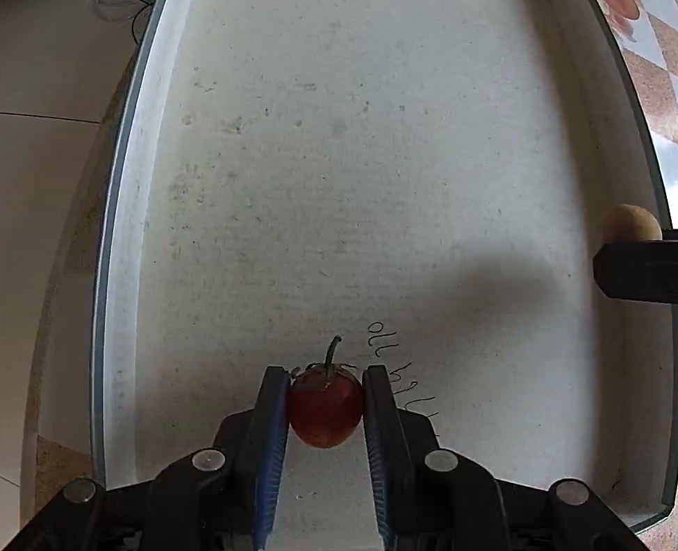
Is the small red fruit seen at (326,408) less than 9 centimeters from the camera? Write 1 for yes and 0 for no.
0

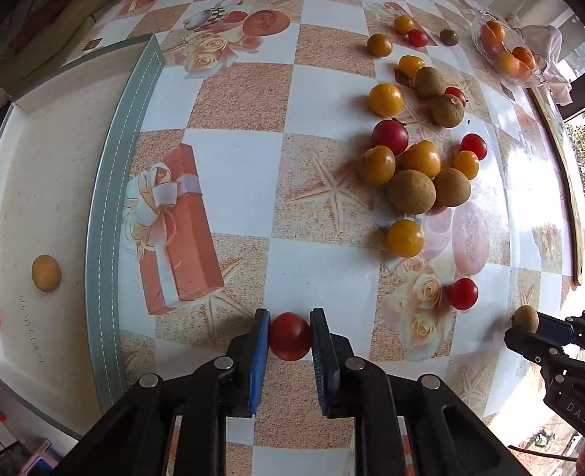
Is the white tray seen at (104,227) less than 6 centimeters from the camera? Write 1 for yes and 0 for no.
0

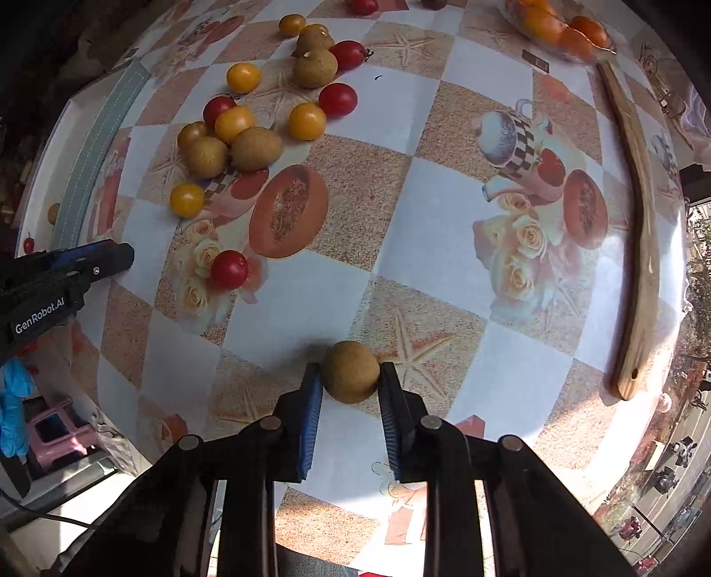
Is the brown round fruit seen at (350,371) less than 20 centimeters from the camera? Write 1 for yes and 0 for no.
1

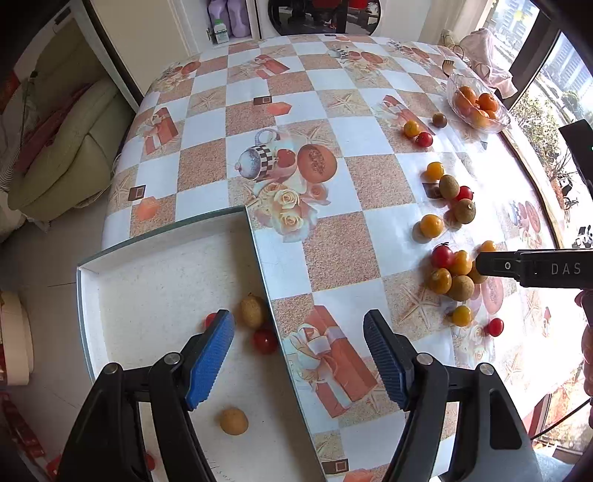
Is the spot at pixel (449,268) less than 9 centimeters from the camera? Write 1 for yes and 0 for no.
0

